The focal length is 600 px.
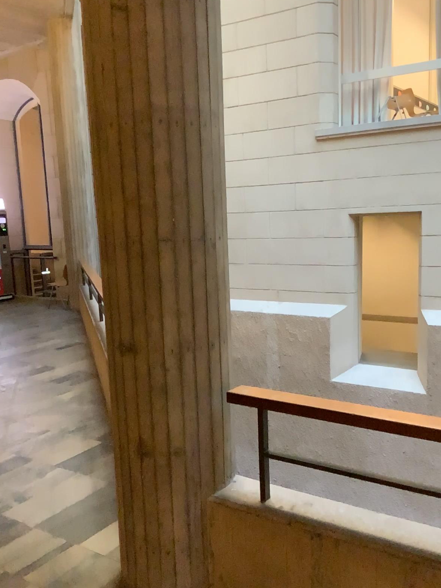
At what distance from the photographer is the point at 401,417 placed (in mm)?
2121

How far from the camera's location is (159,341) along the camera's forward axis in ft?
7.64

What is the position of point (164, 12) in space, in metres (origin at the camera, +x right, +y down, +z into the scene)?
(-0.20, -1.01, 2.16)

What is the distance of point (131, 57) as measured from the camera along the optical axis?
2.18 metres

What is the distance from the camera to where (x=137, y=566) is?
253 centimetres

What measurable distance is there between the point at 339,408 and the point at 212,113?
124 cm

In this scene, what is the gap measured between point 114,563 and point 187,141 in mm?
1945

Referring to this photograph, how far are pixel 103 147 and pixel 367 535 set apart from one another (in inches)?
68.3

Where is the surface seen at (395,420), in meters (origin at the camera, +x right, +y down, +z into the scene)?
(0.62, 0.44, 2.11)

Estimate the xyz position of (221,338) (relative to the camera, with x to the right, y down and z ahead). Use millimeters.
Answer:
(3, 183, 2436)

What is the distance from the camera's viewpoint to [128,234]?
2281 millimetres

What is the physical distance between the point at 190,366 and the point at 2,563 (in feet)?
4.67

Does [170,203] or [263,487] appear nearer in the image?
[170,203]

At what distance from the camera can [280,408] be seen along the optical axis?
232 cm

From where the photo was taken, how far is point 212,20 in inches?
92.7

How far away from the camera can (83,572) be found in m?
2.71

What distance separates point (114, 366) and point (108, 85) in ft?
3.53

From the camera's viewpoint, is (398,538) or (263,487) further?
(263,487)

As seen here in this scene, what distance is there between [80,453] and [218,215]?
2.37m

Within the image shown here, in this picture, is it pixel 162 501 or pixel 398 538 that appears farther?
pixel 162 501

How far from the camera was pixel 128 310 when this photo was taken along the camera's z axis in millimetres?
2328
